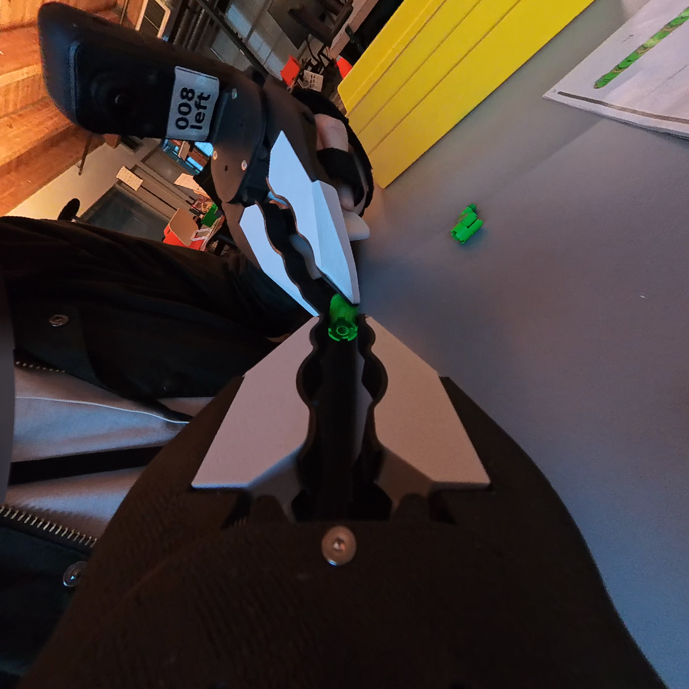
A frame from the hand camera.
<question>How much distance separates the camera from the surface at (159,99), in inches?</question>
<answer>6.3 in</answer>
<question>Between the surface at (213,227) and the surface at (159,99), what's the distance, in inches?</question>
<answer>117.4 in</answer>
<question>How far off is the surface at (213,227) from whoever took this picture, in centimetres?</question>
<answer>273.8 cm</answer>
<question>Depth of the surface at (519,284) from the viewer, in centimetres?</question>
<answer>19.2 cm</answer>
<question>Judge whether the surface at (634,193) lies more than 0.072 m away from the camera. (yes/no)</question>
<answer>yes</answer>
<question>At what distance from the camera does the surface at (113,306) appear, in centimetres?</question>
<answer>27.3 cm</answer>
